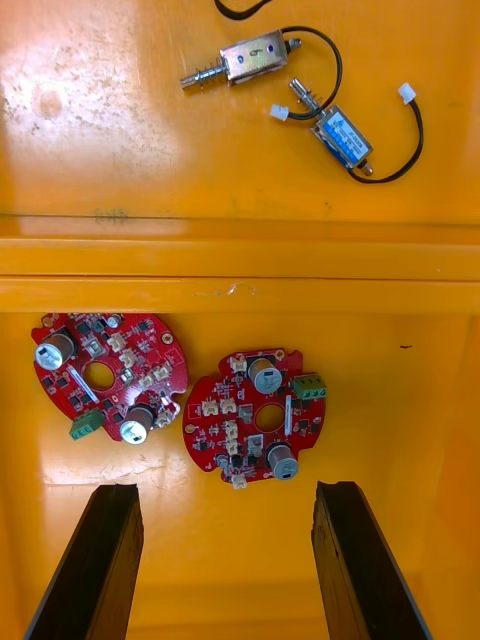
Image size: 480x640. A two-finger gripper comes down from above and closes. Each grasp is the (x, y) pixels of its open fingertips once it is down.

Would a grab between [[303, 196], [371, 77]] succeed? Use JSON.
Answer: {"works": true}

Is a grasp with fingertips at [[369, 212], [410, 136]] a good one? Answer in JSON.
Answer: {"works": false, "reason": "misses"}

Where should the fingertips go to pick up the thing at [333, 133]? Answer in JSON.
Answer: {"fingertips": [[312, 171], [358, 103]]}

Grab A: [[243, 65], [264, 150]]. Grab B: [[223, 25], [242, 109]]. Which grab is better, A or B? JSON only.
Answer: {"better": "B", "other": "finger_hits_object"}

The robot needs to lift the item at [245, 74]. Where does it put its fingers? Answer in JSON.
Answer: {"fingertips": [[219, 28], [241, 108]]}

